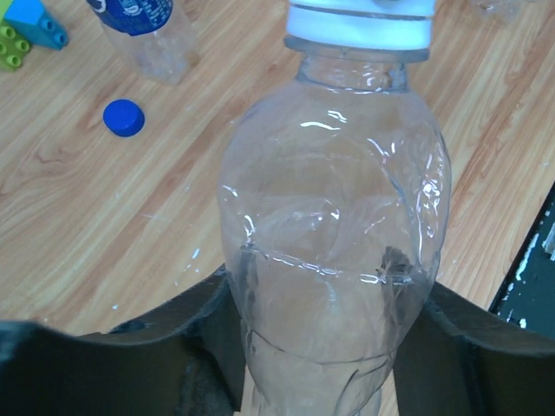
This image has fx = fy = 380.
To fit around the dark blue cap, the fingers should spread 3.0 centimeters.
Seen from the camera, of the bottle located at column 313, row 288 and the dark blue cap the further one is the dark blue cap.
